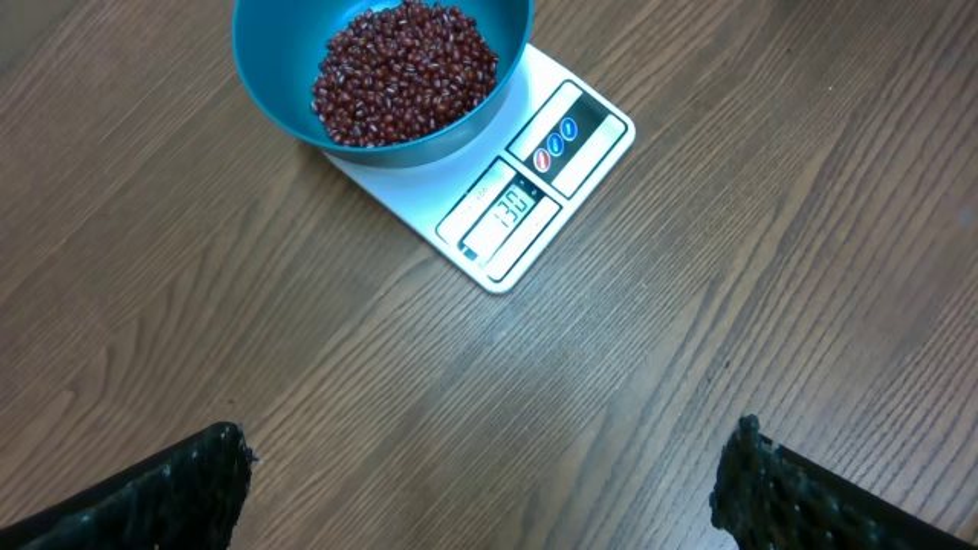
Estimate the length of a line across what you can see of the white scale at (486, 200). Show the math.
Actual span ≈ 15.1 cm
Edges: (415, 230), (555, 62)
Span in the image = sqrt((555 - 415)^2 + (230 - 62)^2) = 219 px
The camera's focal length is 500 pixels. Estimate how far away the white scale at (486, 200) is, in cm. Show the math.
Distance = focal length * actual span / span in the image = 500 * 15.1 / 219 = 34.5 cm
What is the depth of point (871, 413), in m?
0.303
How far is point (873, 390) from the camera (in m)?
0.305
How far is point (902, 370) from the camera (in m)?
0.306
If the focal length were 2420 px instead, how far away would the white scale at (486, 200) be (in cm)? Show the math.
Distance = focal length * actual span / span in the image = 2420 * 15.1 / 219 = 166.9 cm
